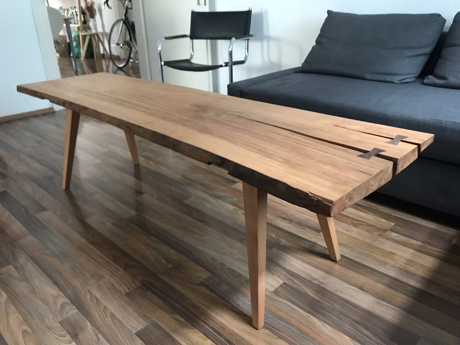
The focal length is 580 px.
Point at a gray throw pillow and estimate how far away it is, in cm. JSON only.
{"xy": [375, 46], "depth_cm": 259.6}
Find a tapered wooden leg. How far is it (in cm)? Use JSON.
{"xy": [257, 248], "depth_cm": 177.8}
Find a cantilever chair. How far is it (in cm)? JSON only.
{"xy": [212, 32], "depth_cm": 329.0}
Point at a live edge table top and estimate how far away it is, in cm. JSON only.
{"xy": [249, 137], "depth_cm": 182.6}
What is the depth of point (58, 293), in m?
1.986
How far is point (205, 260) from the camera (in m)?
2.092
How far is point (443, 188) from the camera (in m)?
2.153
